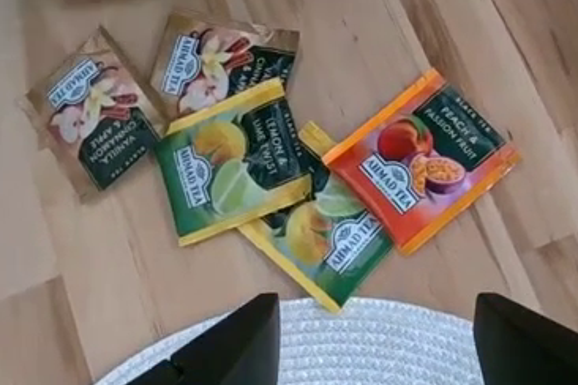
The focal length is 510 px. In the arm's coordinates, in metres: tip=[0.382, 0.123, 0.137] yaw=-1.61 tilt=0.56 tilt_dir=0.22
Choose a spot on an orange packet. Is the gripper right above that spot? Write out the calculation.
Orange packet: at (425, 158)
Going straight down, the gripper lands at: (406, 313)
Offset right in the image ~ 0.011 m
Offset up in the image ~ 0.075 m
Image right, in the arm's axes = (cos(yaw), sin(yaw)) = (cos(-1.61), sin(-1.61)) = (-0.039, -0.999)
Image up, in the arm's axes = (-sin(yaw), cos(yaw)) = (0.999, -0.039)
Move = offset right * image right + offset up * image up = 0.011 * (-0.039, -0.999) + 0.075 * (0.999, -0.039) = (0.074, -0.014) m
Goal = tip + move = (0.382, 0.123) + (0.074, -0.014) = (0.456, 0.109) m
Length of the move = sqrt(0.074**2 + (-0.014)**2) = 0.075 m
Lined up (within 0.02 m)? 0.075 >= 0.02, so no
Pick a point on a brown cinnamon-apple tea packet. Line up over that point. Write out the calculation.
Brown cinnamon-apple tea packet: at (92, 111)
Going straight down, the gripper lands at: (406, 313)
Offset right in the image ~ -0.163 m
Offset up in the image ~ 0.105 m
Image right, in the arm's axes = (cos(yaw), sin(yaw)) = (cos(-1.61), sin(-1.61)) = (-0.039, -0.999)
Image up, in the arm's axes = (-sin(yaw), cos(yaw)) = (0.999, -0.039)
Move = offset right * image right + offset up * image up = -0.163 * (-0.039, -0.999) + 0.105 * (0.999, -0.039) = (0.111, 0.159) m
Goal = tip + move = (0.382, 0.123) + (0.111, 0.159) = (0.493, 0.282) m
Length of the move = sqrt(0.111**2 + 0.159**2) = 0.194 m
Lined up to begin with (within 0.02 m)? 0.194 >= 0.02, so no
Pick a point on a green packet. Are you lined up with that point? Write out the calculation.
Green packet: at (322, 239)
Going straight down, the gripper lands at: (406, 313)
Offset right in the image ~ -0.039 m
Offset up in the image ~ 0.035 m
Image right, in the arm's axes = (cos(yaw), sin(yaw)) = (cos(-1.61), sin(-1.61)) = (-0.039, -0.999)
Image up, in the arm's axes = (-sin(yaw), cos(yaw)) = (0.999, -0.039)
Move = offset right * image right + offset up * image up = -0.039 * (-0.039, -0.999) + 0.035 * (0.999, -0.039) = (0.036, 0.038) m
Goal = tip + move = (0.382, 0.123) + (0.036, 0.038) = (0.418, 0.161) m
Length of the move = sqrt(0.036**2 + 0.038**2) = 0.052 m
Lined up (within 0.02 m)? 0.052 >= 0.02, so no
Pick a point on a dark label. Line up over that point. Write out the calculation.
Dark label: at (123, 139)
Going straight down, the gripper lands at: (406, 313)
Offset right in the image ~ -0.145 m
Offset up in the image ~ 0.088 m
Image right, in the arm's axes = (cos(yaw), sin(yaw)) = (cos(-1.61), sin(-1.61)) = (-0.039, -0.999)
Image up, in the arm's axes = (-sin(yaw), cos(yaw)) = (0.999, -0.039)
Move = offset right * image right + offset up * image up = -0.145 * (-0.039, -0.999) + 0.088 * (0.999, -0.039) = (0.094, 0.141) m
Goal = tip + move = (0.382, 0.123) + (0.094, 0.141) = (0.476, 0.264) m
Length of the move = sqrt(0.094**2 + 0.141**2) = 0.169 m
Lined up to begin with (within 0.02 m)? 0.169 >= 0.02, so no
